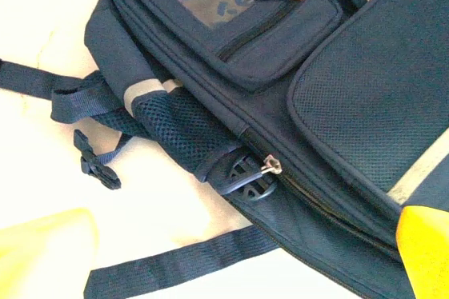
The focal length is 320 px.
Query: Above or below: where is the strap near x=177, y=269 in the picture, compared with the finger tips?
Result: below
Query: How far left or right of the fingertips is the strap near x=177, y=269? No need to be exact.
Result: 0.05 metres left
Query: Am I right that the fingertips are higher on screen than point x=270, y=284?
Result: yes
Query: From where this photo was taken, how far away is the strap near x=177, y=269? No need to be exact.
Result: 0.24 metres
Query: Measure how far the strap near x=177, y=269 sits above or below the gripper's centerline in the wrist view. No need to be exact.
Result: 0.14 metres down
